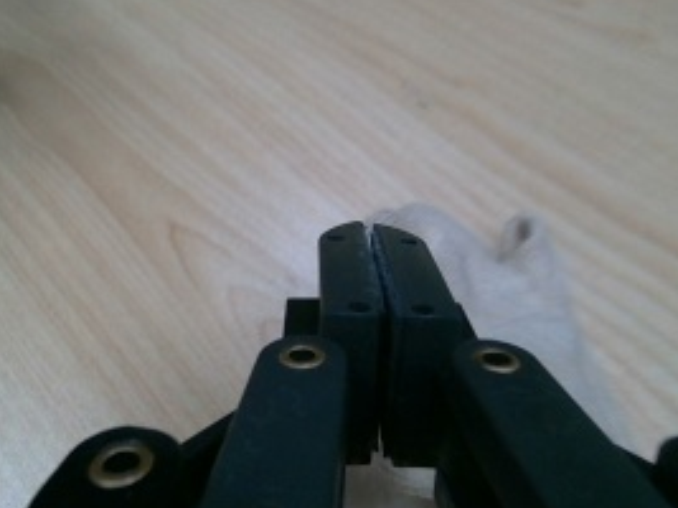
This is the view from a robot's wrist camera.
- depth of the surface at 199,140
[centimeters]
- 19.9 centimetres
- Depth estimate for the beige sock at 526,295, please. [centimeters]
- 16.5 centimetres
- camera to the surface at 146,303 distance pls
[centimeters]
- 15.9 centimetres
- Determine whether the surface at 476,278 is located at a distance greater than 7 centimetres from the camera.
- yep
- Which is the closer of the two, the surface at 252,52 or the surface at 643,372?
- the surface at 643,372
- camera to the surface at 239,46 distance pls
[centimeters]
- 23.3 centimetres
